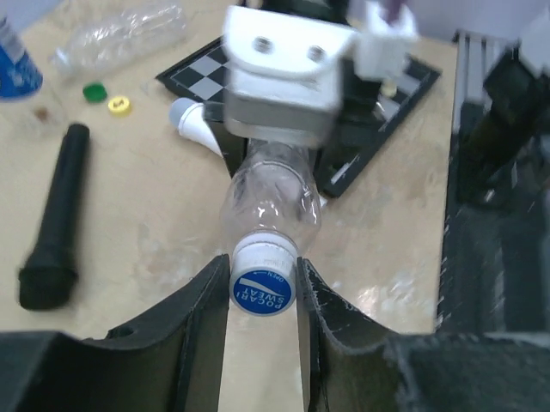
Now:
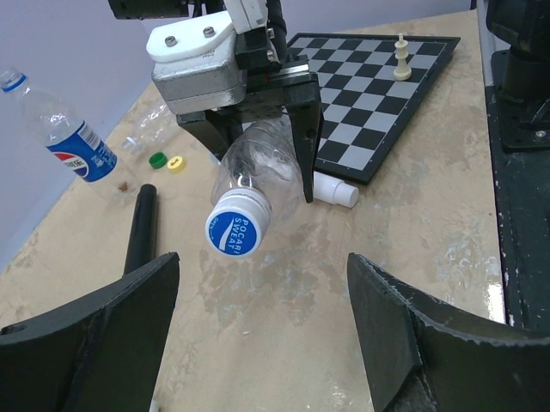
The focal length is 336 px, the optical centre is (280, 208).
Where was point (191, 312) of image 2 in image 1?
[120, 297]
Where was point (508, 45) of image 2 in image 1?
[476, 95]
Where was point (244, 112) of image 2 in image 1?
hidden
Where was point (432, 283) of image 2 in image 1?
[378, 314]
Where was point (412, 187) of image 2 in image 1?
[375, 212]
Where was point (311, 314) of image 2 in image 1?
[259, 324]
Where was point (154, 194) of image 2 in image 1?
[86, 138]
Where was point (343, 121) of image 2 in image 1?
hidden
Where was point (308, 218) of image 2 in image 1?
hidden
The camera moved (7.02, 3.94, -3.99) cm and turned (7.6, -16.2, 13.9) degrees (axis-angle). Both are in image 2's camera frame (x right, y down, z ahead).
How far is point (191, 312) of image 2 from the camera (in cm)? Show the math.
Match in image 1: (120, 297)
Lens distortion: small
Without the rotation = (120, 297) rotated by (-7.6, 16.2, -13.9) degrees = (249, 362)
Parallax in x = 249 − 191 = 58 px
Pixels from centre = 249 − 280 = -31 px
Depth = (focal length × move right − pixels from centre × move ahead) ÷ parallax = (336 × 7.02 − (-31) × (-3.99)) ÷ 58 = (2358.72 − 123.69) ÷ 58 = 2235.03 ÷ 58 = 38.5 cm
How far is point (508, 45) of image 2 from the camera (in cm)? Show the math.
Match in image 1: (476, 95)
Lens distortion: small
Without the rotation = (476, 95) rotated by (-7.6, 16.2, -13.9) degrees = (579, 60)
Parallax in x = 579 − 508 = 71 px
Pixels from centre = 579 − 280 = 299 px
Depth = (focal length × move right − pixels from centre × move ahead) ÷ parallax = (336 × 7.02 − 299 × (-3.99)) ÷ 71 = (2358.72 − (-1193.01)) ÷ 71 = 3551.73 ÷ 71 = 50.0 cm
